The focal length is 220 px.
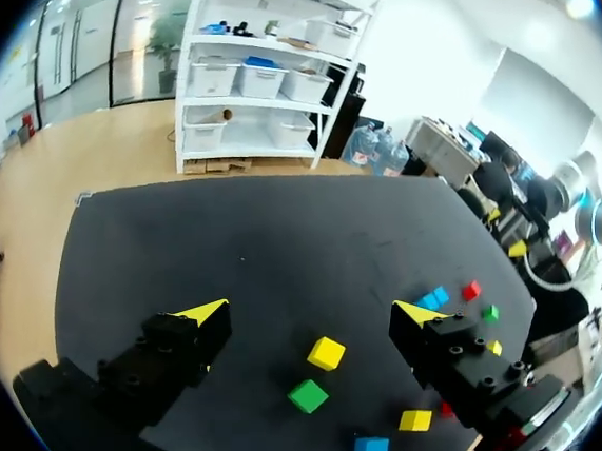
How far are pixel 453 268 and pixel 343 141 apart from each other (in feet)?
5.828

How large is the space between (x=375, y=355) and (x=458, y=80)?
11.350 ft

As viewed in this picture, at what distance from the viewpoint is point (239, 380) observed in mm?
198

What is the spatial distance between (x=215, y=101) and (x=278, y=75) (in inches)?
16.87

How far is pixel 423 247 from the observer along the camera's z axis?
0.447 metres

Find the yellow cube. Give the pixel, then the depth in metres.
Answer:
(325, 351), 0.224 metres

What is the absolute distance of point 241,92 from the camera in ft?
3.920

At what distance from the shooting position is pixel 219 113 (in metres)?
1.228

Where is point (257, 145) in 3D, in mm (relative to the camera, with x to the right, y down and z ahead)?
(-332, -603, 1591)

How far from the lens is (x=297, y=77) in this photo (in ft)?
4.066

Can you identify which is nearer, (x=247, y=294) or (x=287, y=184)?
(x=247, y=294)

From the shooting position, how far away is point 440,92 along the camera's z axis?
2125 mm

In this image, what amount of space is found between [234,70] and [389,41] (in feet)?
5.565

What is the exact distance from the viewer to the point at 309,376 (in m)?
0.222

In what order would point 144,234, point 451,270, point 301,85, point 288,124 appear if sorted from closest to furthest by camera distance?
point 144,234 → point 451,270 → point 301,85 → point 288,124

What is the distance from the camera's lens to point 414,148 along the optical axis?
9.201 feet

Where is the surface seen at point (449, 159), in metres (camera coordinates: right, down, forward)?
(2.197, -0.977, 2.653)

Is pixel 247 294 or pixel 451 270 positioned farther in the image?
pixel 451 270
